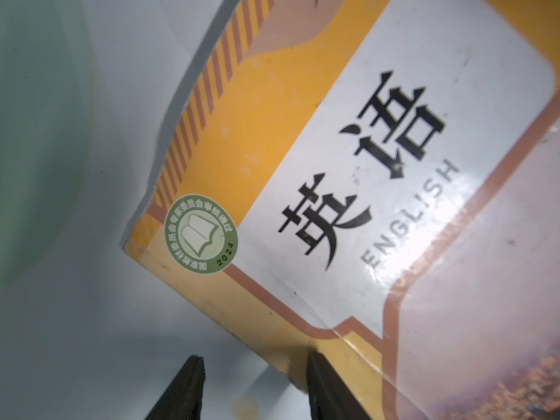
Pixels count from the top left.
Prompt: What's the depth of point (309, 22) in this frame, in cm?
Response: The camera is 7.0 centimetres from point (309, 22).

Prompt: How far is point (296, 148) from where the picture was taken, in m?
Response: About 0.076 metres.

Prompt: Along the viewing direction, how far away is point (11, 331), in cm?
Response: Around 10.0 centimetres.

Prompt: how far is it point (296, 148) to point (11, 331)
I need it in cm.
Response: Roughly 15.5 centimetres in a straight line.

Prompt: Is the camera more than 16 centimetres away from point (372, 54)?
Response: No

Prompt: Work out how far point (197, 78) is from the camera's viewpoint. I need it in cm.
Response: It's 8.0 centimetres away.

